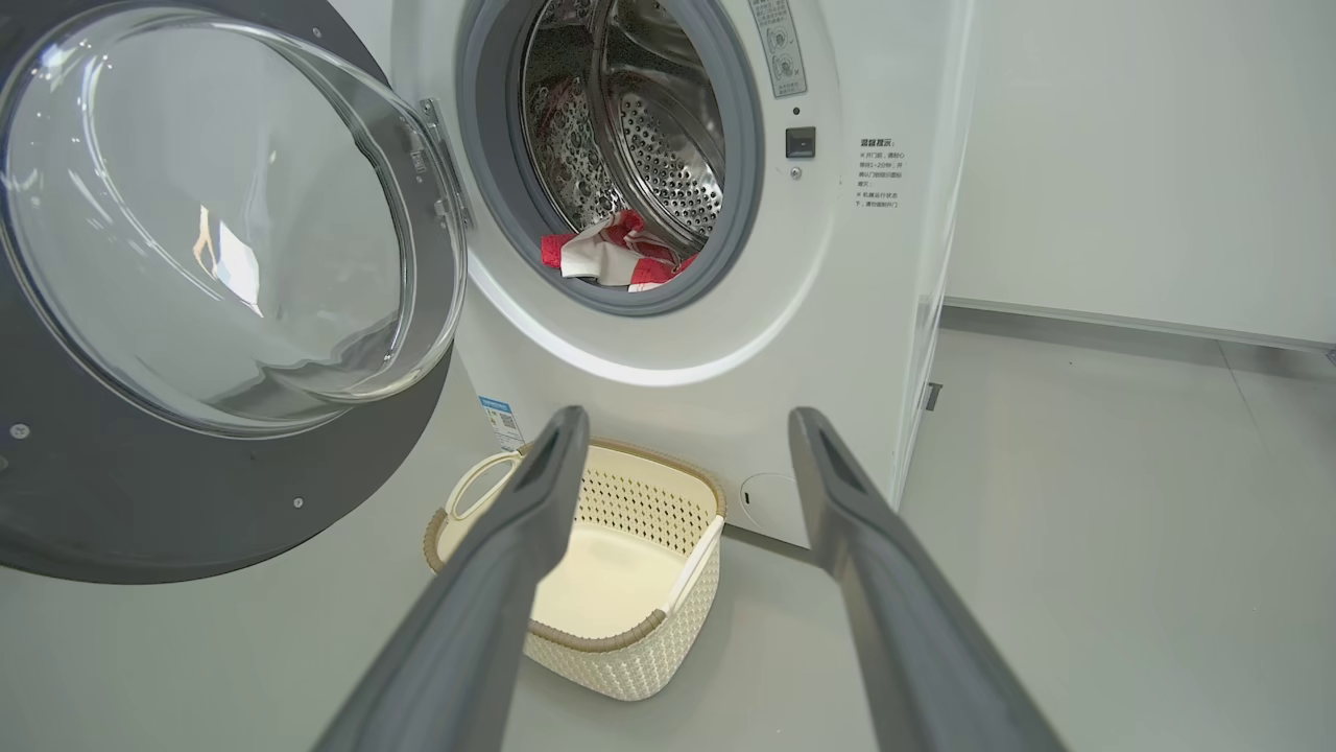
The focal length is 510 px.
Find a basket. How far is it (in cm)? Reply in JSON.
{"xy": [623, 598], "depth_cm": 58.7}
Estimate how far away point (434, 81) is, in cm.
49.7
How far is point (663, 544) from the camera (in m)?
0.626
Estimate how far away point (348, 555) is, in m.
0.704
